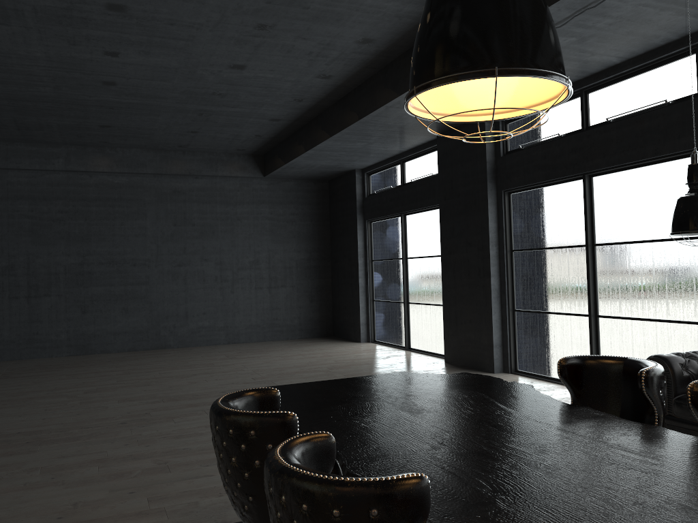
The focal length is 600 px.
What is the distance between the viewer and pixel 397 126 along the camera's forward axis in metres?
9.48

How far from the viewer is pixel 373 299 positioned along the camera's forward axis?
13196mm

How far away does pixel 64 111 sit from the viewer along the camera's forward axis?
391 inches

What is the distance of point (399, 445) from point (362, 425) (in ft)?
1.04

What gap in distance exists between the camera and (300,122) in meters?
11.1

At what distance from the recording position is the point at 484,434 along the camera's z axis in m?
2.25

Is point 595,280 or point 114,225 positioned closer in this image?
point 595,280

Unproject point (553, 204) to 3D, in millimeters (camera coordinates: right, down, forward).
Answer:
(2722, -675, 8032)

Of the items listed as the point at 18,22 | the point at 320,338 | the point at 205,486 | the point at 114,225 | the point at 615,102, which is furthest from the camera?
the point at 320,338

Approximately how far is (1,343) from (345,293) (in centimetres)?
712

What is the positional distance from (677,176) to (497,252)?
299 centimetres

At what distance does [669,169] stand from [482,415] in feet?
16.6

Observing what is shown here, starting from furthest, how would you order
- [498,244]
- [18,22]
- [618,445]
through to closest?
[498,244] > [18,22] > [618,445]

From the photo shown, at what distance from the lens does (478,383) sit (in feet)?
10.7

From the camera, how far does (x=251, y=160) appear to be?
45.6ft

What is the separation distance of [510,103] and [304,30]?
4.98 meters

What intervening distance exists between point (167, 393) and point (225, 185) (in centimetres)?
668

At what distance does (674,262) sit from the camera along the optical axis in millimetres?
6387

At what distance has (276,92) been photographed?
928 cm

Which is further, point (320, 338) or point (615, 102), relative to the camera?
point (320, 338)

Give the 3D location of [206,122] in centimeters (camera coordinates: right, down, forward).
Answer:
(-258, -240, 1096)

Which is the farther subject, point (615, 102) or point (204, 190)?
point (204, 190)

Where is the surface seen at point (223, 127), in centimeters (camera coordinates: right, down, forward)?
(-235, -240, 1134)
